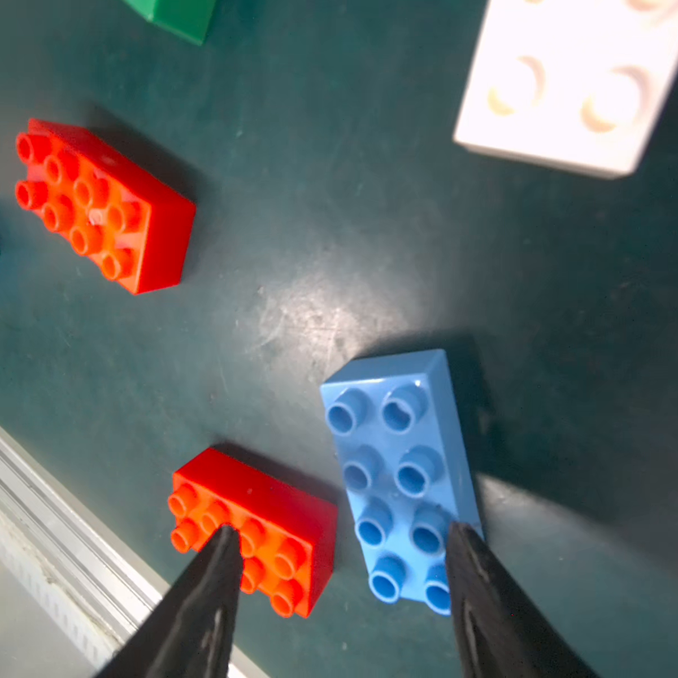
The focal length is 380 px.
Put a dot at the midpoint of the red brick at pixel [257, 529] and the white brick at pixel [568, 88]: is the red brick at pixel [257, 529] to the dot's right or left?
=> left
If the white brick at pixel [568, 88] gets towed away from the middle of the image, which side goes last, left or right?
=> left
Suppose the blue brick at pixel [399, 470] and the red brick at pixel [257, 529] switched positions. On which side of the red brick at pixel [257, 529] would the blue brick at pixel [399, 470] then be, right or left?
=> left
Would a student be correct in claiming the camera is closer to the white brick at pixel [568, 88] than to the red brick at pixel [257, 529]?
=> yes
